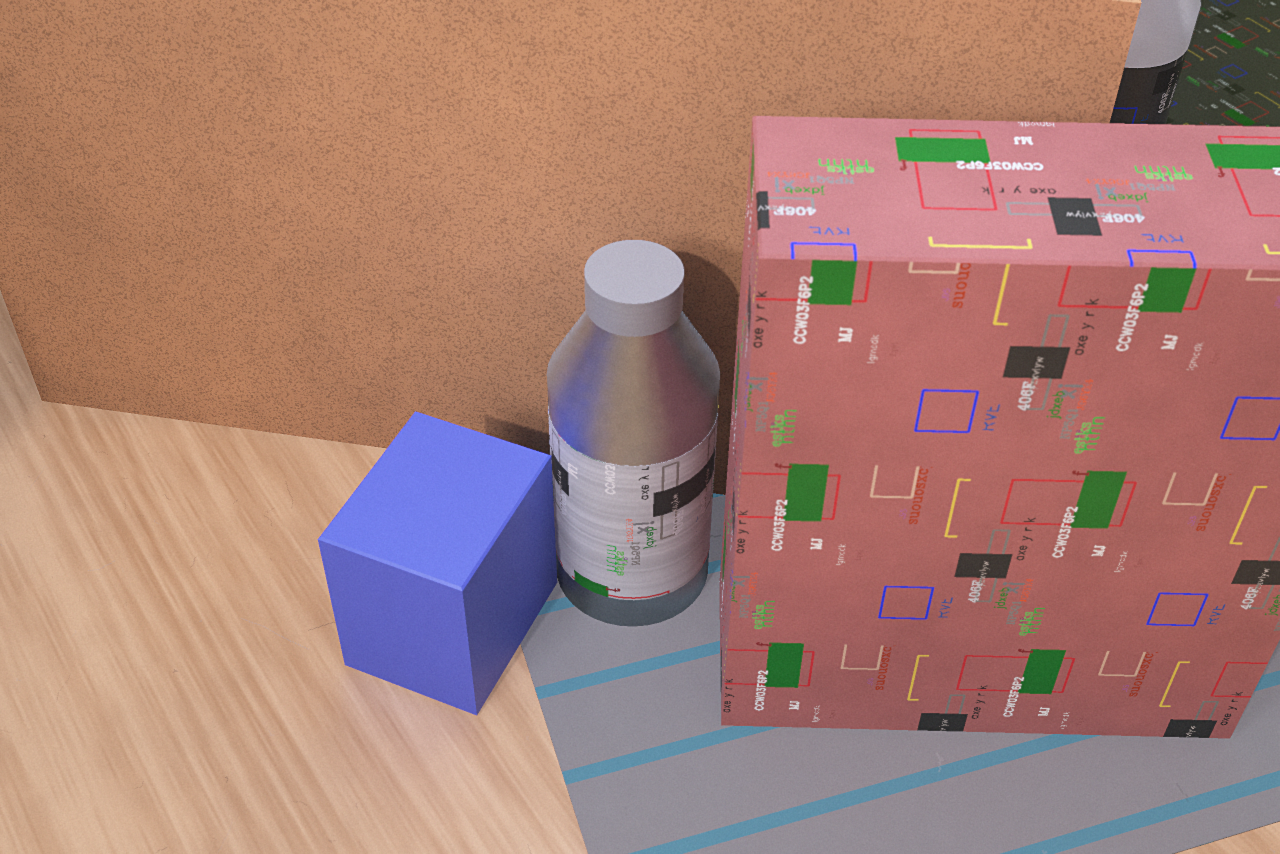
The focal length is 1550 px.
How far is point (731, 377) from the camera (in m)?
0.545
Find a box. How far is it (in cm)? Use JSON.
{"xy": [442, 560], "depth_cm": 47.7}
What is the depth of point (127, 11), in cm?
48.1
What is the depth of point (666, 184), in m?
0.491
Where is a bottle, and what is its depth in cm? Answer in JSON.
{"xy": [633, 441], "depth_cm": 47.8}
